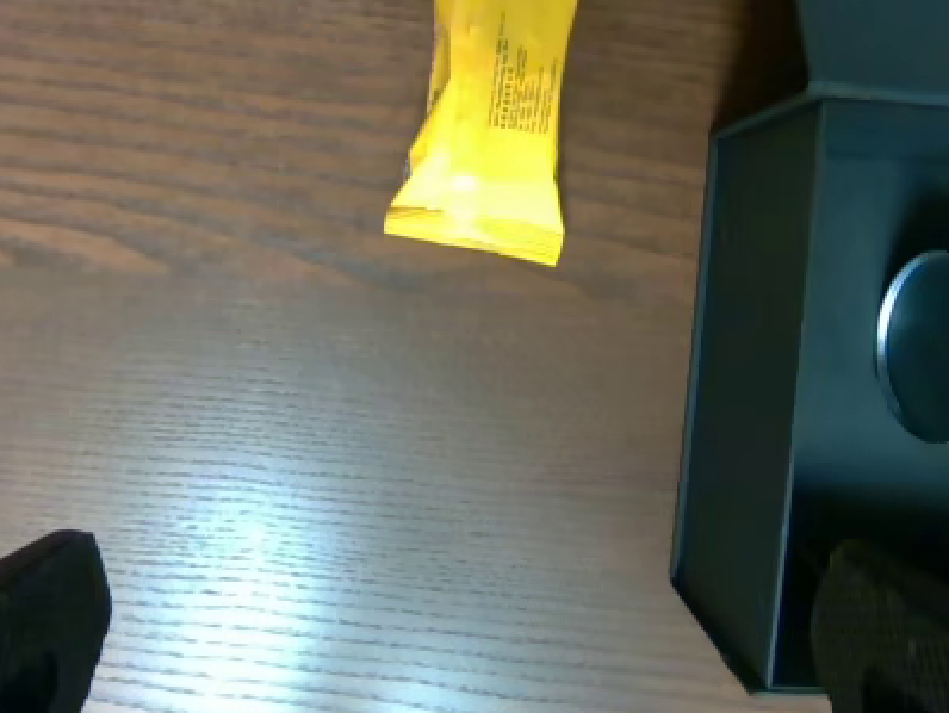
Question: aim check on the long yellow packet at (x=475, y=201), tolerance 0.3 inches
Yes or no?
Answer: no

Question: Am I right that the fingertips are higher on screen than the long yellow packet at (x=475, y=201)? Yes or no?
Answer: no

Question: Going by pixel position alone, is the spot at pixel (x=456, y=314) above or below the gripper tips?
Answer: above

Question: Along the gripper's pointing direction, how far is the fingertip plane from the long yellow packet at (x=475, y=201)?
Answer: 19.4 centimetres

